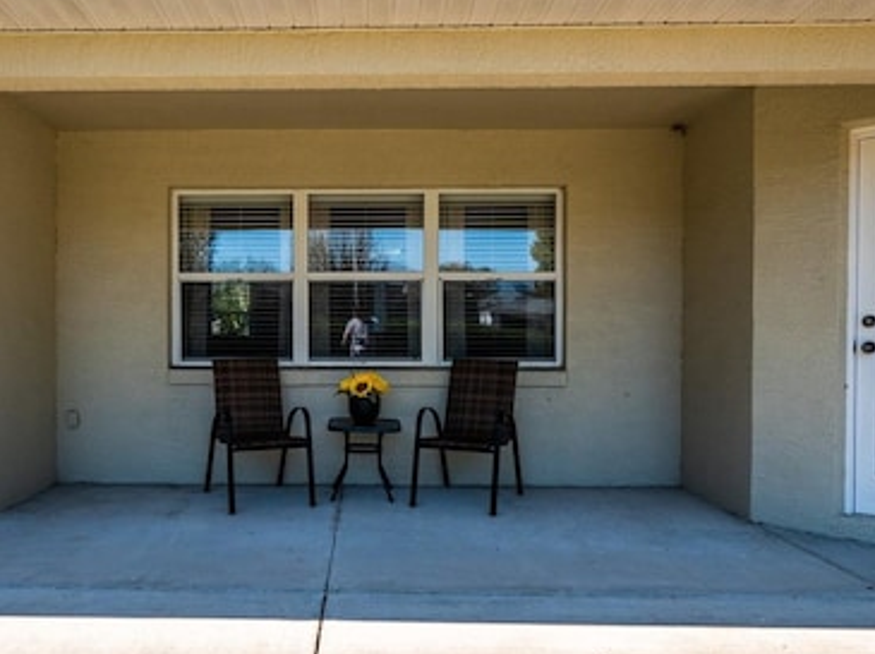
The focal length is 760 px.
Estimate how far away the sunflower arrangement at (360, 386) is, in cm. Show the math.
Edges: (338, 385), (390, 385)
Real span ~ 34.7 cm
Span in the image = 390 - 338 = 52 px
Depth = focal length * real span / span in the image = 760 * 34.7 / 52 = 507.2 cm
